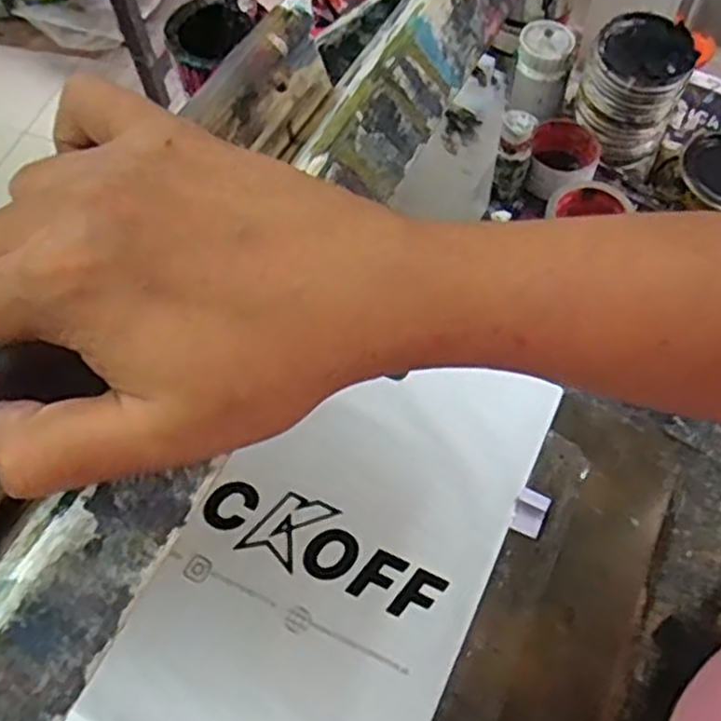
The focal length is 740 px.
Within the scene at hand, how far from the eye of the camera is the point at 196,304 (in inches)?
8.34

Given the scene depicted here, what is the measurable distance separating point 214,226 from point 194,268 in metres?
0.015

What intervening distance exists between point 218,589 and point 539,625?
0.276 meters

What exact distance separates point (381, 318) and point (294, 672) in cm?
47.6

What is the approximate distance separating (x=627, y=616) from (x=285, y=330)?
1.739 ft

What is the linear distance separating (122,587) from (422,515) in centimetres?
46.6

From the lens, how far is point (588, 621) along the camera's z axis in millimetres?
627

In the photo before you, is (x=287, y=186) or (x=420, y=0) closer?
(x=287, y=186)

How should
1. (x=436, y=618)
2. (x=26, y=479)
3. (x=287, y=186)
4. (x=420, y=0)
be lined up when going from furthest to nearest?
(x=436, y=618)
(x=420, y=0)
(x=287, y=186)
(x=26, y=479)

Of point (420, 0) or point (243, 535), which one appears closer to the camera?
point (420, 0)

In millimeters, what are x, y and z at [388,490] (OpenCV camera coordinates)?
(28, 117, 677)

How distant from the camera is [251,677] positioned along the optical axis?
62.2 cm

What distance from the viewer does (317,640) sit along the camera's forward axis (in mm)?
631

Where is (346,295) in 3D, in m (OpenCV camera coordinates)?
(-0.004, -0.020, 0.226)

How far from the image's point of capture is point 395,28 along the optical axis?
12.36 inches

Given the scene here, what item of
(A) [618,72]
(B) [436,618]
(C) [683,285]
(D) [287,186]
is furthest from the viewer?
(A) [618,72]

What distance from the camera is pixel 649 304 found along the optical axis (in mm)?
274

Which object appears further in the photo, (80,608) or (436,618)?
(436,618)

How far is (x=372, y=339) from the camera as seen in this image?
9.07 inches

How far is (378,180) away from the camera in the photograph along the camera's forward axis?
29.1 centimetres

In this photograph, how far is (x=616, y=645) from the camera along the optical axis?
615 mm

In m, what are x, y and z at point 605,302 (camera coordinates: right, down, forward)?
(0.092, -0.022, 0.267)

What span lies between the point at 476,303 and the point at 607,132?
2.073ft
